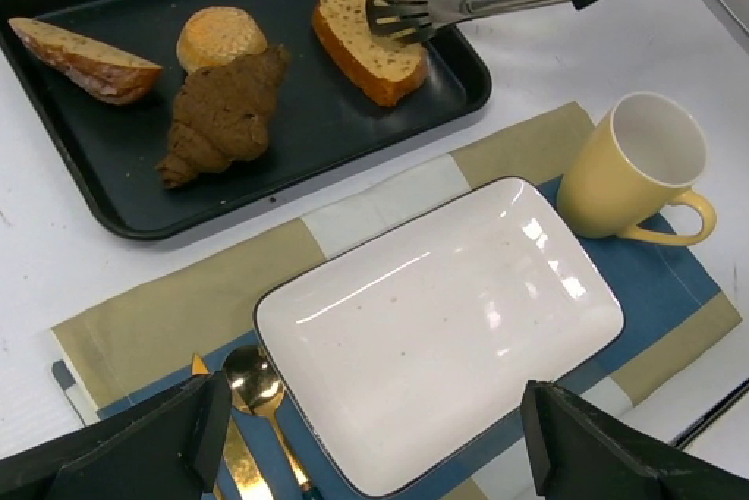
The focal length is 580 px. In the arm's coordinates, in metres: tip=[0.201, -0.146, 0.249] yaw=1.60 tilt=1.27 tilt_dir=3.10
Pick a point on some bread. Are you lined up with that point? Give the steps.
Bread: at (387, 69)
Where the gripper would land if lowered straight down: (297, 490)
Gap right in the image ≈ 0.046 m
Gap up in the image ≈ 0.333 m
Image right, in the arm's axes = (cos(yaw), sin(yaw)) = (cos(1.60), sin(1.60)) = (-0.029, 1.000)
Image up, in the arm's axes = (-sin(yaw), cos(yaw)) = (-1.000, -0.029)
Move = gap right · image right + gap up · image up = 0.046 · (-0.029, 1.000) + 0.333 · (-1.000, -0.029) = (-0.334, 0.036) m
Target = tip + move = (0.201, -0.146) + (-0.334, 0.036) = (-0.133, -0.110) m
Distance to move = √((-0.334)² + 0.036²) = 0.336 m
Lined up (within 0.02 m)? 0.336 ≥ 0.02, so no
